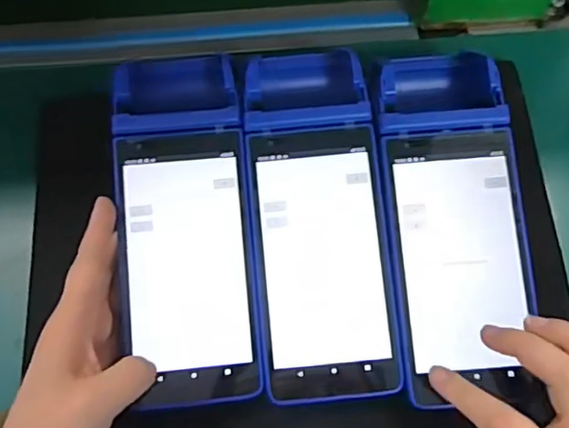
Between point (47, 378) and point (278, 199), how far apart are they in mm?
158

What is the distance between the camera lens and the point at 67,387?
28.1 centimetres

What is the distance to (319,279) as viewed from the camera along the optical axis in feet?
1.112

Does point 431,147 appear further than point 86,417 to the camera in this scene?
Yes

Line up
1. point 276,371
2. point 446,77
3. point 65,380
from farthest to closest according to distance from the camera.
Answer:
point 446,77 > point 276,371 > point 65,380

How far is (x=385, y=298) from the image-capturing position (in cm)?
33.4

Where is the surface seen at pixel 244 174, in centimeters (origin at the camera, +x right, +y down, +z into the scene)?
(-2.4, -2.4, 34.7)

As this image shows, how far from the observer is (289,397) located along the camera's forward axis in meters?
0.326

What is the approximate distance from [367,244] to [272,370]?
9.2 centimetres

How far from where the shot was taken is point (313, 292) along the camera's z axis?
33.8 centimetres

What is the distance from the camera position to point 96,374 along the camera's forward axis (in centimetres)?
29.1

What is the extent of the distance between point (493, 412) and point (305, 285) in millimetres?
121

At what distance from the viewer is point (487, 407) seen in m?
0.285

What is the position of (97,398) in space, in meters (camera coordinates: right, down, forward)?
(-0.095, 0.093, 0.288)

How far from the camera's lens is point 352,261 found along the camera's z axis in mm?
340

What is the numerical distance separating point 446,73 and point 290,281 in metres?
0.181

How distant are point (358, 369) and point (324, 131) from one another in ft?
0.472

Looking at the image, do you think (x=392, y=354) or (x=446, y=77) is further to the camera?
(x=446, y=77)

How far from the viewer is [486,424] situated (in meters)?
0.283

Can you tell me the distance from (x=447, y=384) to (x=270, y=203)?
0.465ft

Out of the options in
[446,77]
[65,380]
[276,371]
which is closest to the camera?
[65,380]

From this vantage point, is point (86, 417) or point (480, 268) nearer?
point (86, 417)

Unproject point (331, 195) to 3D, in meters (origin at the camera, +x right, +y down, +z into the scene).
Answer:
(0.029, -0.011, 0.347)
